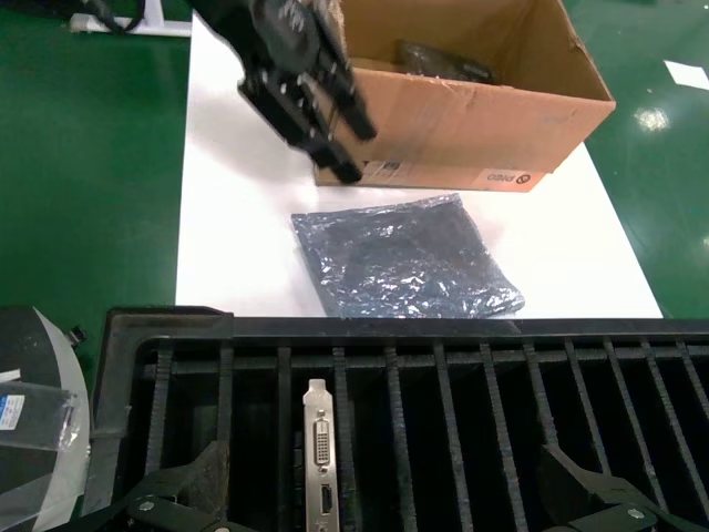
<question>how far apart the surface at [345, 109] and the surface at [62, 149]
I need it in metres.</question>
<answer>1.295 metres or so.</answer>
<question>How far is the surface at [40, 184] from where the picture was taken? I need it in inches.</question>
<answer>It's roughly 48.7 inches from the lens.</answer>
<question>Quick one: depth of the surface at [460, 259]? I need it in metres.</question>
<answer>Around 0.521 metres.</answer>
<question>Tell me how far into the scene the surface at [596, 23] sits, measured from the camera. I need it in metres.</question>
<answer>Roughly 2.270 metres.</answer>
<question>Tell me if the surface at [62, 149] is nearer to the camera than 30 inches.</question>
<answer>nope</answer>
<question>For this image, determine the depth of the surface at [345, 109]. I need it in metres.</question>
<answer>The surface at [345, 109] sits about 0.380 metres away.</answer>
